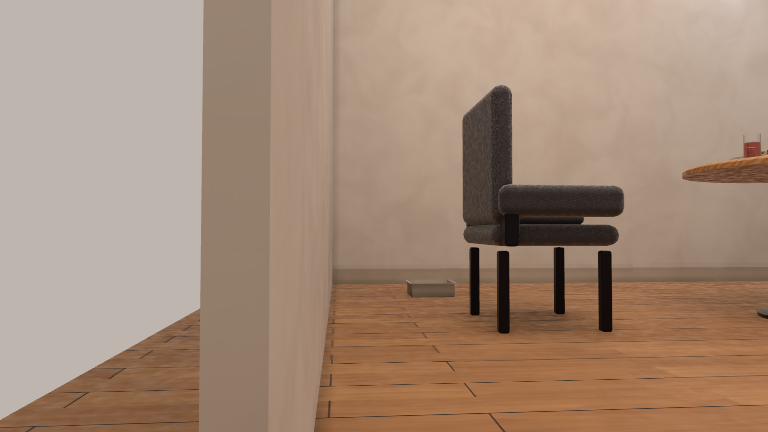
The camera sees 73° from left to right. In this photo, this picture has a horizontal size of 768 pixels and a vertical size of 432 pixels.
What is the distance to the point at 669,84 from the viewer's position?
4402 millimetres

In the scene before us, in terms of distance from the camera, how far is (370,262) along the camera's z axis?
13.589 ft

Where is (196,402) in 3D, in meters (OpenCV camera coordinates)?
(-0.461, 0.459, 1.280)

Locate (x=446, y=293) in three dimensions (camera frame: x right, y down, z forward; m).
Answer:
(0.398, 0.494, 3.319)

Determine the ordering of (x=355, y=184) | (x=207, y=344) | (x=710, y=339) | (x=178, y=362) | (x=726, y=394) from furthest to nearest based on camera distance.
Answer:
(x=355, y=184)
(x=710, y=339)
(x=178, y=362)
(x=726, y=394)
(x=207, y=344)

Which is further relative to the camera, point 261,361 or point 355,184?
point 355,184

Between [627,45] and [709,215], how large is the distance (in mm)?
1593

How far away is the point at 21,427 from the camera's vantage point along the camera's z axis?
111.7cm

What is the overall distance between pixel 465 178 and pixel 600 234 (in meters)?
0.704

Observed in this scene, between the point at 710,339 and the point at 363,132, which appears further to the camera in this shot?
the point at 363,132

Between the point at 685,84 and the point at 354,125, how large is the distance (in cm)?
283.1

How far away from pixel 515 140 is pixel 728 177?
1721 mm

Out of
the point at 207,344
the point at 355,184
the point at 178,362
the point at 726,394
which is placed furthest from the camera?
the point at 355,184

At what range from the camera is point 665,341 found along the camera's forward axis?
199.4 cm

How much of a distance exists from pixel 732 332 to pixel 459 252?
2.210m

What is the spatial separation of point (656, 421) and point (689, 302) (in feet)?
7.464

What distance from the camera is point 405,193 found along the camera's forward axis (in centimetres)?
418.2

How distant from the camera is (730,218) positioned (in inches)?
173.80

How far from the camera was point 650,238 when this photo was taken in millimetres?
4348

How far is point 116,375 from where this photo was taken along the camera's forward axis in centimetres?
151.8

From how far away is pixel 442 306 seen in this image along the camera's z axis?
9.548 feet

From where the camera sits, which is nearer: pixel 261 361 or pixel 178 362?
pixel 261 361

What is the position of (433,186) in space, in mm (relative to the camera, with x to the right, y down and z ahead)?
(400, -238, 4203)
